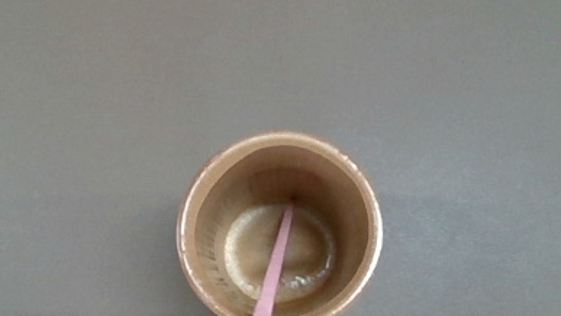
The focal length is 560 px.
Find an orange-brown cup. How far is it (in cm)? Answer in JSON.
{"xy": [239, 168], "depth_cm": 24.1}
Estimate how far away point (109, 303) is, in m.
0.345
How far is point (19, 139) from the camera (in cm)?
35.4
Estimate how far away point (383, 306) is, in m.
0.338
